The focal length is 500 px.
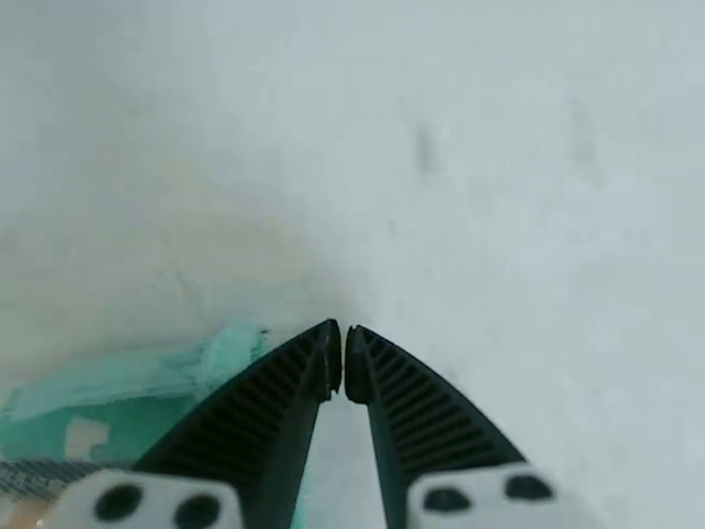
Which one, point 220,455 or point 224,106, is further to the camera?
point 224,106

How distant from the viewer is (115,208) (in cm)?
15.3

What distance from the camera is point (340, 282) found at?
0.156 meters

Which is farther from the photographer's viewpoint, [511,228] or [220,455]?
[511,228]

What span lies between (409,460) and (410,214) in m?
0.078

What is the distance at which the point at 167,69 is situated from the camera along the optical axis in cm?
14.2

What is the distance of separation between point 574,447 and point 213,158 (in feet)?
0.490

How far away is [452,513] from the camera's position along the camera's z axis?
74 millimetres

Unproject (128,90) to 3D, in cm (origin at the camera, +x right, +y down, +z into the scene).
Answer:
(-6.9, -5.1, 14.5)

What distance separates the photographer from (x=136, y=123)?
5.79 inches

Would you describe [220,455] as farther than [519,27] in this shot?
No

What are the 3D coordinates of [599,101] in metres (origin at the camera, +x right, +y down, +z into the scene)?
(0.067, -0.046, 0.142)

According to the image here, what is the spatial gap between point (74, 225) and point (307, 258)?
73mm

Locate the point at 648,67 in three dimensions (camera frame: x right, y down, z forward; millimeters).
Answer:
(80, -55, 139)

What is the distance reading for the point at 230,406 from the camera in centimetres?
9.8

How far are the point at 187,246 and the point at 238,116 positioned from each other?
0.043 m

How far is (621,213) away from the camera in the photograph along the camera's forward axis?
0.149 metres

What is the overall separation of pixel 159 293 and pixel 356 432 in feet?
0.259

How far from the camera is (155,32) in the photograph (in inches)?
5.46

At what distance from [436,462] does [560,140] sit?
10.1 centimetres

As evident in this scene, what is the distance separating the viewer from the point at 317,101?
14.1 centimetres
